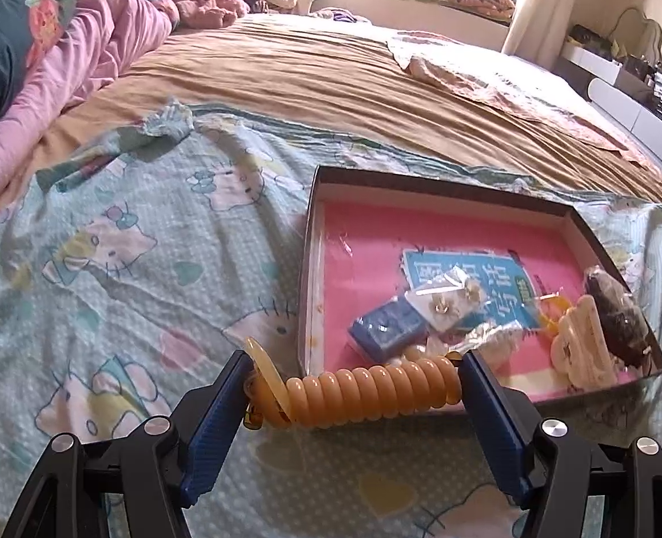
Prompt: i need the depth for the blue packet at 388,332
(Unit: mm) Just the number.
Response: 211

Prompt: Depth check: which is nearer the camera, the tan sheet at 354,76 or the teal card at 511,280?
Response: teal card

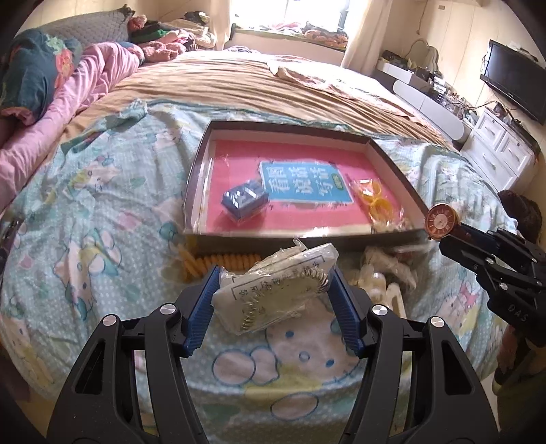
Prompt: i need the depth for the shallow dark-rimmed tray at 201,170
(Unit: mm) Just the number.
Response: 250

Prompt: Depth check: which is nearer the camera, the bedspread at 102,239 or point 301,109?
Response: bedspread at 102,239

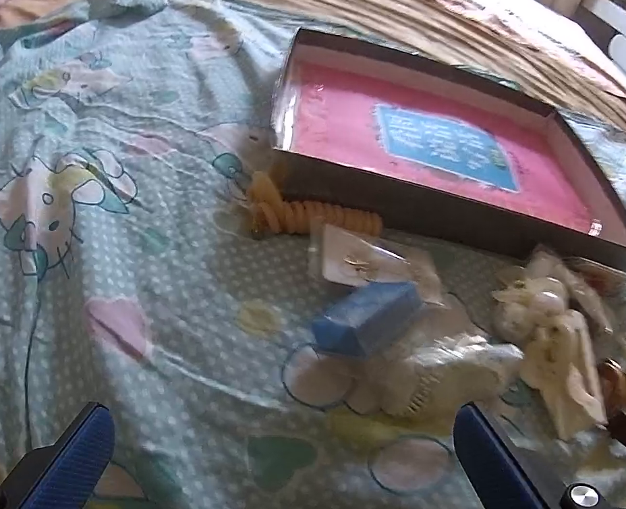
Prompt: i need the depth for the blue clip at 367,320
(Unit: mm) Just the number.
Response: 159

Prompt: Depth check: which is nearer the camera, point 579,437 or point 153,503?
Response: point 153,503

